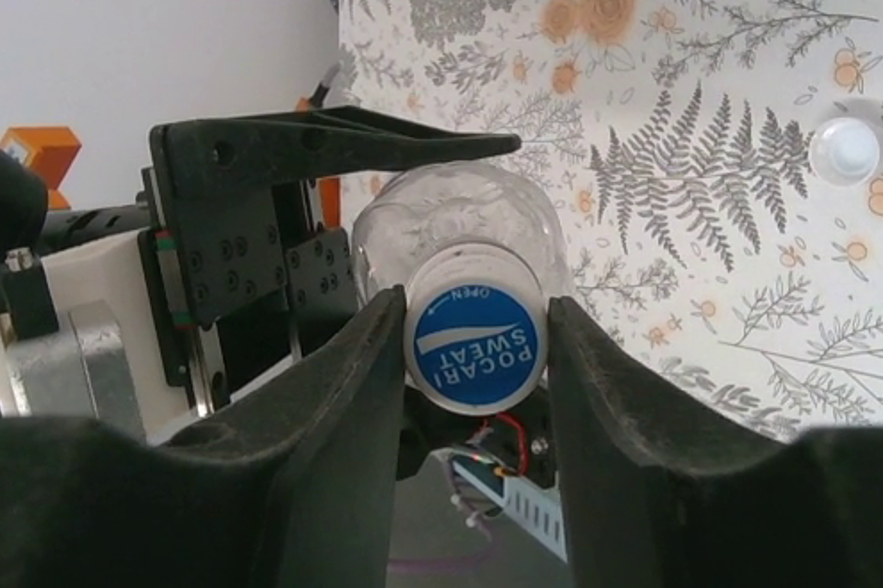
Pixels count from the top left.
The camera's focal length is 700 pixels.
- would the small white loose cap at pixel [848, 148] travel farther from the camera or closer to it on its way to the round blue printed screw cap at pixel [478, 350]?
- Closer
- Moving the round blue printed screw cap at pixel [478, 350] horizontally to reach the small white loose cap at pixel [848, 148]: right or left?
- Right
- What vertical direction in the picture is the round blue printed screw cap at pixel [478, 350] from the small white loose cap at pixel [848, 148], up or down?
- Down
